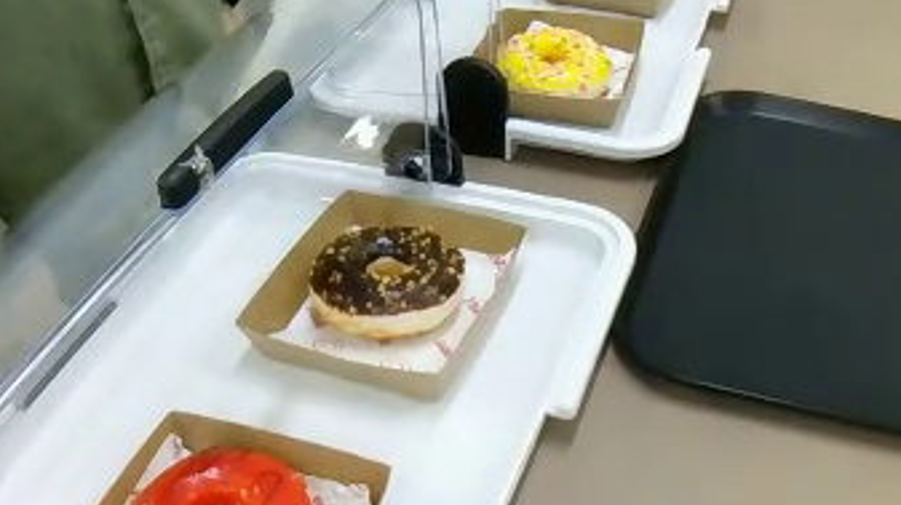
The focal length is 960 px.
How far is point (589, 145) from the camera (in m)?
0.693
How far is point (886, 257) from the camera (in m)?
0.616
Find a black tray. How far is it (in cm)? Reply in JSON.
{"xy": [827, 271], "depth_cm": 60.8}
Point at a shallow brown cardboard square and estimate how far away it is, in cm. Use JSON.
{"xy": [471, 231], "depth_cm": 62.2}
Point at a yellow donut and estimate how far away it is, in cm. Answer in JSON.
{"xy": [560, 62], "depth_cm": 77.1}
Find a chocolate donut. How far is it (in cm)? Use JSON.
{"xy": [386, 281], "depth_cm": 57.4}
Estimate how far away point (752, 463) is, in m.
0.499
